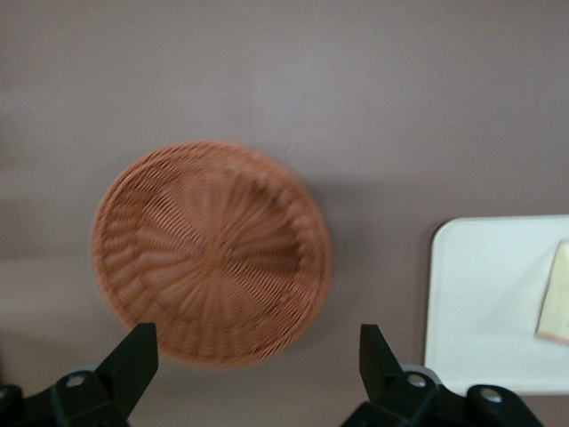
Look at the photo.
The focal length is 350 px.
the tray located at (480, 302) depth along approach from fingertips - 12 in
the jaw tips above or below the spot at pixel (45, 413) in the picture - above
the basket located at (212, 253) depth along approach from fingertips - 12 in
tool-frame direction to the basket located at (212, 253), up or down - down
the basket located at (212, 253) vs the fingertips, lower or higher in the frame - higher
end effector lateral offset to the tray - right 11 in
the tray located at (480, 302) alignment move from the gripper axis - right 11 in, down 5 in
